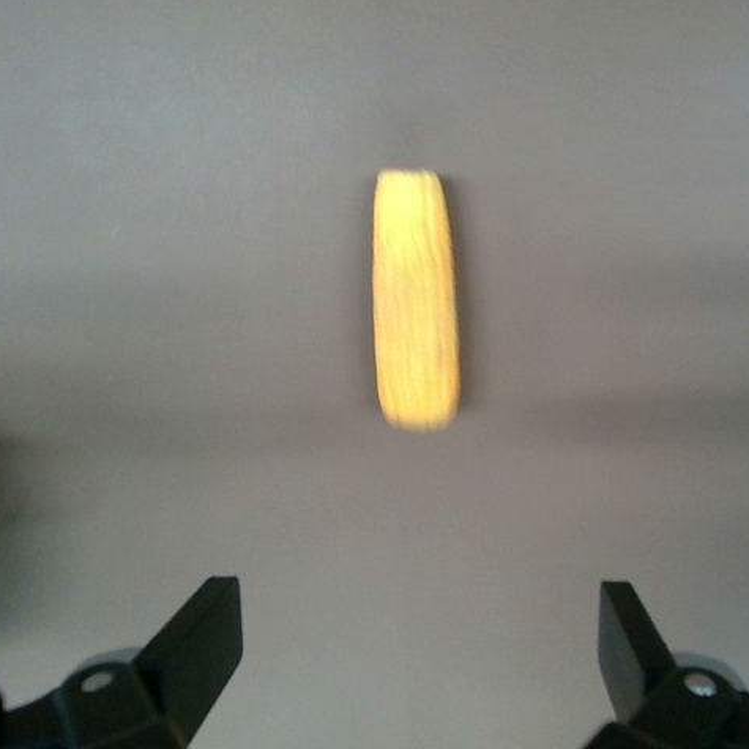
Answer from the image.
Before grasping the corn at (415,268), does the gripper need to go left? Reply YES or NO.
YES
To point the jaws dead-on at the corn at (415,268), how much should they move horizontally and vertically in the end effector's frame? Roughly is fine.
2 centimeters left; 10 centimeters up
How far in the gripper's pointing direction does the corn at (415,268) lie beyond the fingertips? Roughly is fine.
20 centimeters
